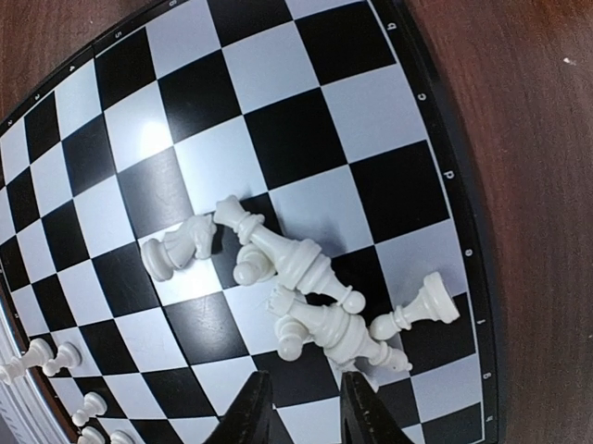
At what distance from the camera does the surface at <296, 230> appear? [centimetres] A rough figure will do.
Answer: 12 cm
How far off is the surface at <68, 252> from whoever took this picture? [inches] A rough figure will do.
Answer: 5 in
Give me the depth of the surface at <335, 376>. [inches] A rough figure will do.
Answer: 5 in
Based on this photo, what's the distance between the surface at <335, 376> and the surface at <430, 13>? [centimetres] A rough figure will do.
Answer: 17 cm
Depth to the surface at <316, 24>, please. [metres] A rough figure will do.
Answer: 0.11 m
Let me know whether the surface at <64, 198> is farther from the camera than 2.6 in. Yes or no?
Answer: yes
